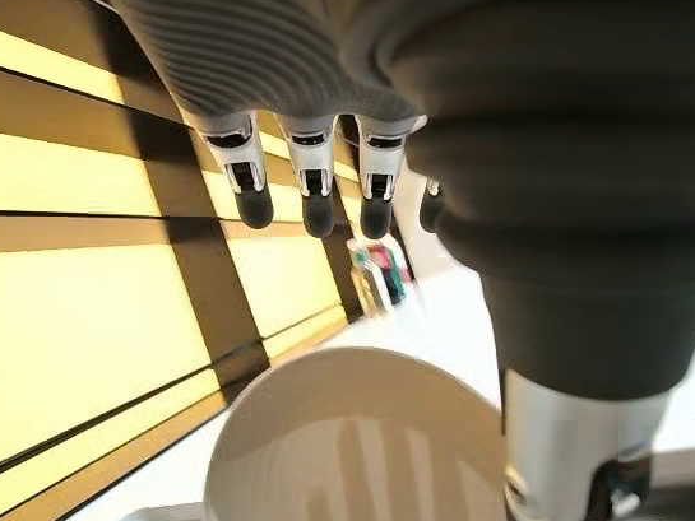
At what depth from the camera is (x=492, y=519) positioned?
7.38 inches

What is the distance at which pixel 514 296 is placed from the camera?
6.4 cm

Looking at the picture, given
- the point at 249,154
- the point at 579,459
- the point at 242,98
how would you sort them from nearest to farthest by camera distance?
the point at 579,459 → the point at 242,98 → the point at 249,154

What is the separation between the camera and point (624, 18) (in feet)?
0.147

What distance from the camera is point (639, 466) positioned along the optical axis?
0.217ft

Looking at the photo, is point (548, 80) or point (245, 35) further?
point (245, 35)

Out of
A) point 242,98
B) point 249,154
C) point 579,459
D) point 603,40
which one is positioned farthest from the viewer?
point 249,154

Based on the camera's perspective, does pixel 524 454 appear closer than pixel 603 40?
No

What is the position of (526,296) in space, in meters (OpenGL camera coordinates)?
(0.028, -0.006, -0.063)

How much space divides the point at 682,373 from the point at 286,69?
8.6 cm

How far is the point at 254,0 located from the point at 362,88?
0.088ft

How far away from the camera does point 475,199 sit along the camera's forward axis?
6.2 centimetres

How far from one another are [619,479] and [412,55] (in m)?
0.077

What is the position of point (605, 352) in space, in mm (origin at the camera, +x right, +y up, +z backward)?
(38, -14, -59)

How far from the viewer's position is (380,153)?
0.537 ft

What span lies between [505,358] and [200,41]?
0.079 m

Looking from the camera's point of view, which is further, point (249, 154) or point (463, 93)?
point (249, 154)

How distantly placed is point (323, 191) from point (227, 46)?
10.8 centimetres

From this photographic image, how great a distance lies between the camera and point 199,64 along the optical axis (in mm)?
83

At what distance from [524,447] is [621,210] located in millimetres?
46

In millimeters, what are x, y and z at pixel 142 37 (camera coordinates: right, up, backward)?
(-38, 41, -78)

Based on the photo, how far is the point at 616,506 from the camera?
0.068 metres

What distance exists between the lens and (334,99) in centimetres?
9.1
